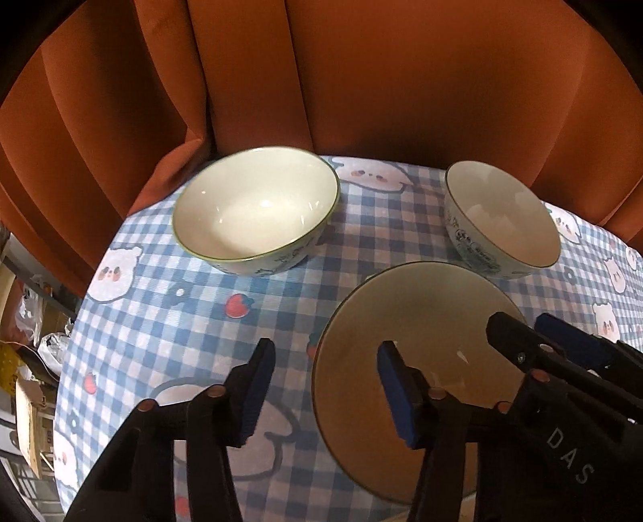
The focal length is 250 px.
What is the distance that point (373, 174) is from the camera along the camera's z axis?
0.916 ft

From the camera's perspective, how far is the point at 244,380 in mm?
80

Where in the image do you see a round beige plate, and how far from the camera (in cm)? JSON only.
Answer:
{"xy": [422, 313], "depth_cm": 13.9}

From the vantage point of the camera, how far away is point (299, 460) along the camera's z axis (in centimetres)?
13.7

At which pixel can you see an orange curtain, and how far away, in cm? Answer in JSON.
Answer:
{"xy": [362, 80], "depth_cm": 20.0}

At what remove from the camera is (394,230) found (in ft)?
0.772

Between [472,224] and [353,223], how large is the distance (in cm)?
12.0

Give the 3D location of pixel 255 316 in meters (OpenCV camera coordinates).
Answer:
(-0.055, 0.029, 0.192)

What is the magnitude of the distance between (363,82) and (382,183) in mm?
125

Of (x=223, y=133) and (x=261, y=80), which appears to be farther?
(x=223, y=133)

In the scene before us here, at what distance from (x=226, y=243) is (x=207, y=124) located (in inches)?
6.97

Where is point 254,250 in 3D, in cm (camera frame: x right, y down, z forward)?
(-5.9, -2.6, 20.6)

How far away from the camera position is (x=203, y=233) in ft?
0.585

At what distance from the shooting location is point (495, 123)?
0.201 metres

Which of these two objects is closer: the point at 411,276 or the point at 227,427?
the point at 227,427

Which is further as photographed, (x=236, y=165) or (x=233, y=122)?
(x=233, y=122)

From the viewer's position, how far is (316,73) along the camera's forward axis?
0.645 ft

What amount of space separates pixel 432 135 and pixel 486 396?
28.8cm

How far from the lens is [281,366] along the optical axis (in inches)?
6.78

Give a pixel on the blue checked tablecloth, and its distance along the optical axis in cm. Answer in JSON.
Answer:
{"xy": [193, 321], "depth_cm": 18.9}
